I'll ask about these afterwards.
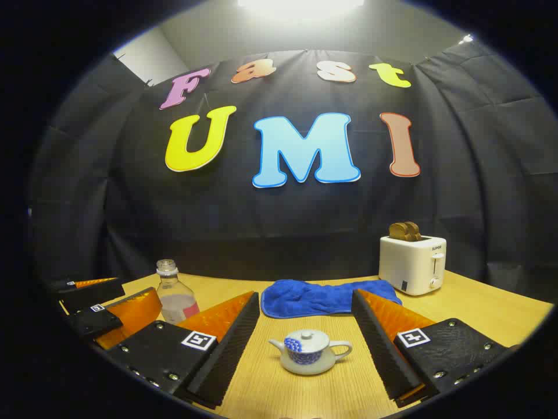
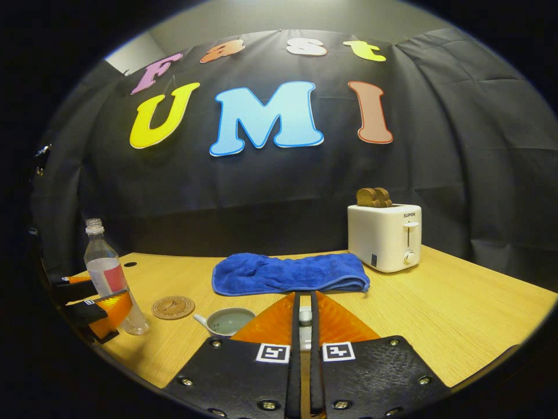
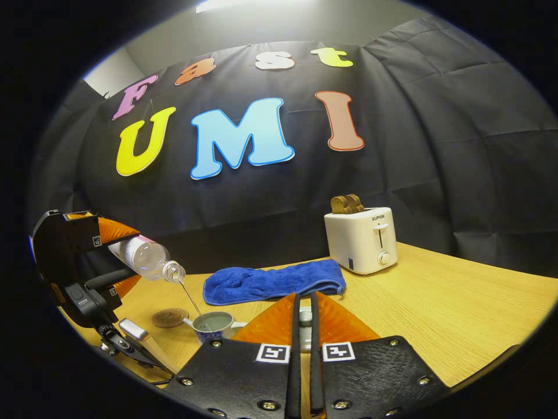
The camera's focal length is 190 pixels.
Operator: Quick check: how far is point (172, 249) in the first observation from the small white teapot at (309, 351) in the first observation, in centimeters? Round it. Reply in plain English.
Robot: A straight line from point (172, 249) in the first observation to the small white teapot at (309, 351) in the first observation would be 72cm long.
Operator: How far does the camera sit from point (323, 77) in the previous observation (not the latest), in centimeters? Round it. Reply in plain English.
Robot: The range from the camera to point (323, 77) in the previous observation (not the latest) is 56cm.
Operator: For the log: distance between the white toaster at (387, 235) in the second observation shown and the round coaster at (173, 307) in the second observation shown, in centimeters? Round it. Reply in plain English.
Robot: The actual distance between the white toaster at (387, 235) in the second observation shown and the round coaster at (173, 307) in the second observation shown is close to 44cm.
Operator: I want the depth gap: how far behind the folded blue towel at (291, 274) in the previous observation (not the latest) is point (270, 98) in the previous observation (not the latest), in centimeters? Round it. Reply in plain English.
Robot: The front-to-back separation from the folded blue towel at (291, 274) in the previous observation (not the latest) back to point (270, 98) in the previous observation (not the latest) is 20cm.
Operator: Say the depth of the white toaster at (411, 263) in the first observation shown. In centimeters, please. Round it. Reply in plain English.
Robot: Relative to the camera, the white toaster at (411, 263) in the first observation shown sits at a depth of 35cm.
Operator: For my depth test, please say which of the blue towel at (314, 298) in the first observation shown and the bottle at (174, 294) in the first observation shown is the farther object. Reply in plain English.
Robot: Of the blue towel at (314, 298) in the first observation shown and the bottle at (174, 294) in the first observation shown, the one sitting further away is the blue towel.
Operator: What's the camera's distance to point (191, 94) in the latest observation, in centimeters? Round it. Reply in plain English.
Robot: The estimated depth of point (191, 94) in the latest observation from the camera is 64cm.
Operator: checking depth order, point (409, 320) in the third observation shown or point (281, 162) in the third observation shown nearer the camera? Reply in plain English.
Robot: In the depth comparison of point (409, 320) in the third observation shown and point (281, 162) in the third observation shown, the closer one is point (409, 320) in the third observation shown.
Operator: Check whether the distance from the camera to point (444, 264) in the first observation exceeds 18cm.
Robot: yep
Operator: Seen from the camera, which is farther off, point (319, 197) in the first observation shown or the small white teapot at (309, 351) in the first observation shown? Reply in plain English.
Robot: Seen from the camera, of point (319, 197) in the first observation shown and the small white teapot at (309, 351) in the first observation shown the further one is point (319, 197) in the first observation shown.
